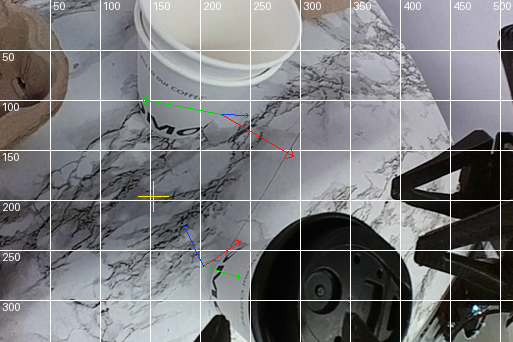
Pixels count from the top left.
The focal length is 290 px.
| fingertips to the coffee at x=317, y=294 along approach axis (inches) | 0.8 |
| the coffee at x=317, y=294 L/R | right |
